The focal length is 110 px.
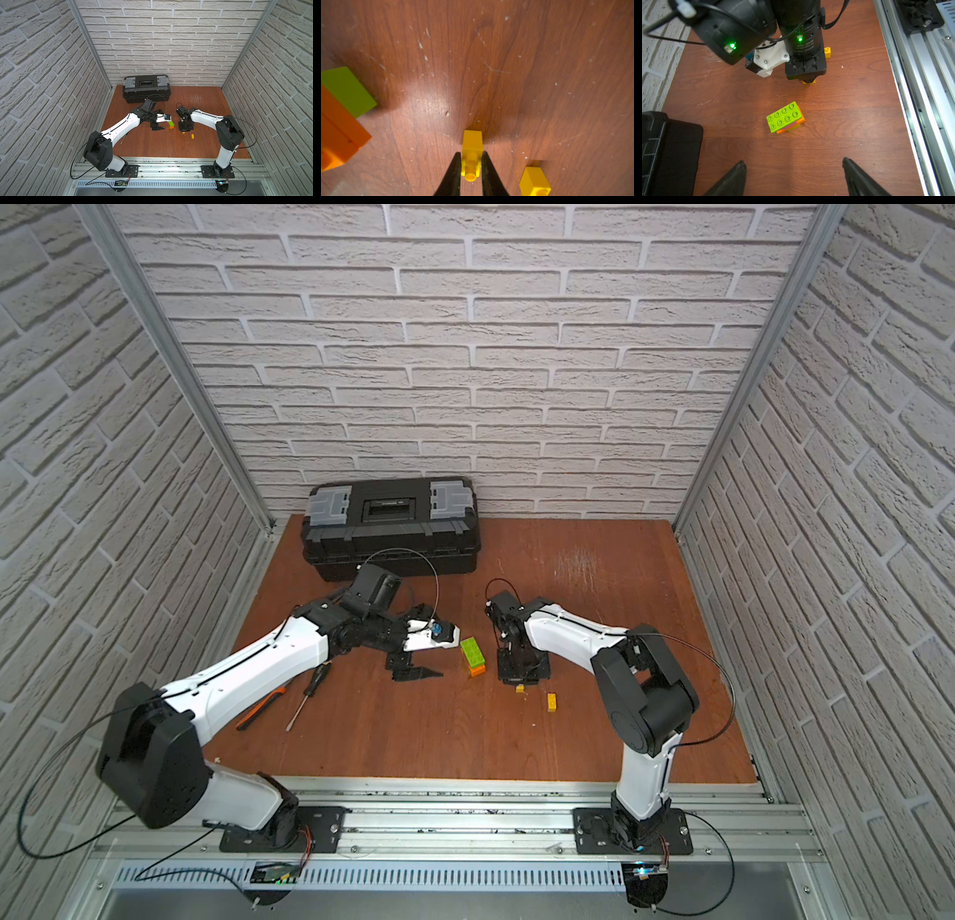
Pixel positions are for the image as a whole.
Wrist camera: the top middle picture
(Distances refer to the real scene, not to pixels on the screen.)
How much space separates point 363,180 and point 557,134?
220mm

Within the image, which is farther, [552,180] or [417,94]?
[552,180]

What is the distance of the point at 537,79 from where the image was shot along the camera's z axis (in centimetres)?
7.6

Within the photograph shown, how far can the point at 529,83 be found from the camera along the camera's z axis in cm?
7.7

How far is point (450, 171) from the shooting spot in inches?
2.87

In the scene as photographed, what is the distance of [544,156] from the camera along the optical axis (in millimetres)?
106

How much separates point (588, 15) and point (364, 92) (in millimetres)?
152

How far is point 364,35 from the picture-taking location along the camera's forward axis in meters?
0.069

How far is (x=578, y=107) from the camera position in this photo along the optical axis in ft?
0.275

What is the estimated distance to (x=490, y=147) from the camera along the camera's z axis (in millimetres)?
104

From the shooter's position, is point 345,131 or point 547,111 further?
point 547,111

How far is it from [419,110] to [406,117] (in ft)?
0.046

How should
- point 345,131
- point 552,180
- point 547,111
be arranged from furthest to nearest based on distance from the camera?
point 552,180, point 547,111, point 345,131

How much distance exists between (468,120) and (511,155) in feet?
0.184

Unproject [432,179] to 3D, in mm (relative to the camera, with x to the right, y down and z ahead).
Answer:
(-47, 92, 129)

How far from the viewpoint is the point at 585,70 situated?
73 mm

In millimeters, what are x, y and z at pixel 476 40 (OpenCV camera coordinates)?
(3, -32, 67)
